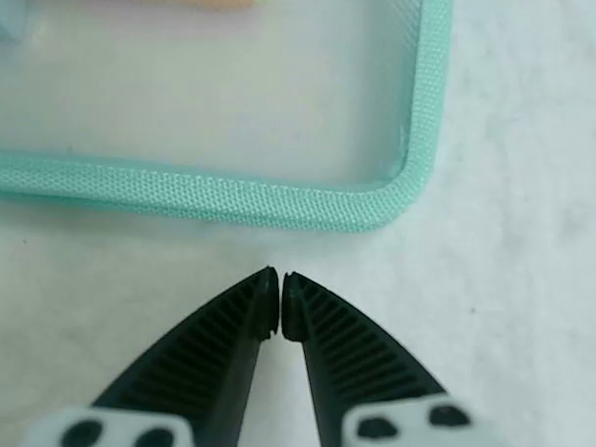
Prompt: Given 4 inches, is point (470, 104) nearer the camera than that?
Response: no

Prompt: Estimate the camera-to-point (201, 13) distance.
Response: 6.8 inches

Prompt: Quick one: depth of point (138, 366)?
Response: 3.7 inches

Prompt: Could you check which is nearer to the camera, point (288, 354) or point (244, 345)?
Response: point (244, 345)

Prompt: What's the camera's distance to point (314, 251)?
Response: 6.3 inches

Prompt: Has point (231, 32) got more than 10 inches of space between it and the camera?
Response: no

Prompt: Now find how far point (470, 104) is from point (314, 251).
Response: 3.3 inches

